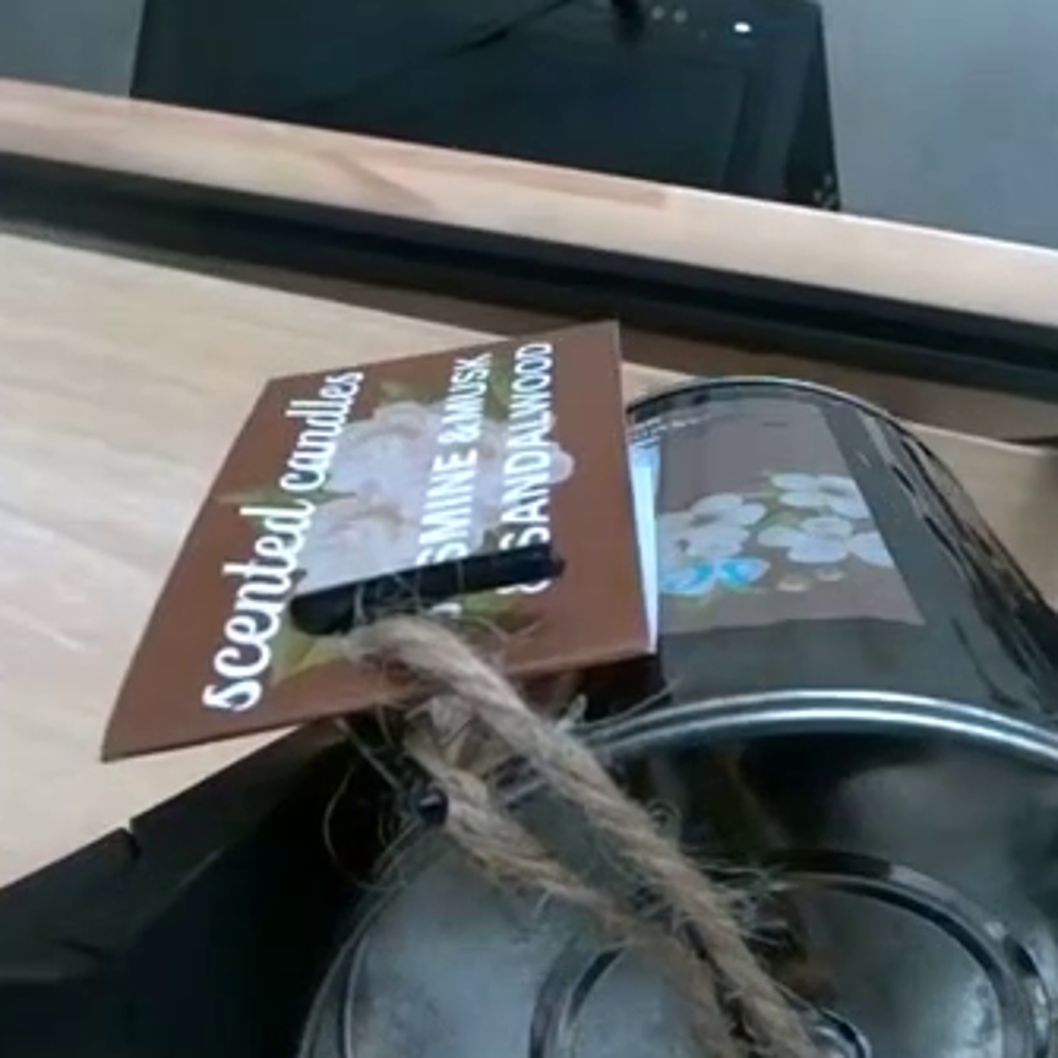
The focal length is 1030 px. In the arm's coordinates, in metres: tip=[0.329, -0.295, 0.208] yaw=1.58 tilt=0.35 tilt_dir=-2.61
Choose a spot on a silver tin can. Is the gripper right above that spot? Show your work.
Silver tin can: at (914, 781)
Where the gripper would land: (779, 731)
Offset right in the image ≈ 0.012 m
Offset up in the image ≈ 0.005 m (as if seen from straight overhead; perspective puts the point's pixel below the landing spot)
Image right, in the arm's axes = (cos(yaw), sin(yaw)) = (cos(1.58), sin(1.58)) = (-0.009, 1.000)
Image up, in the arm's axes = (-sin(yaw), cos(yaw)) = (-1.000, -0.009)
Move = offset right * image right + offset up * image up = 0.012 * (-0.009, 1.000) + 0.005 * (-1.000, -0.009) = (-0.005, 0.012) m
Goal = tip + move = (0.329, -0.295) + (-0.005, 0.012) = (0.324, -0.283) m
Distance to move = sqrt((-0.005)^2 + 0.012^2) = 0.013 m
Lined up (within 0.02 m)? 0.013 < 0.02, so yes
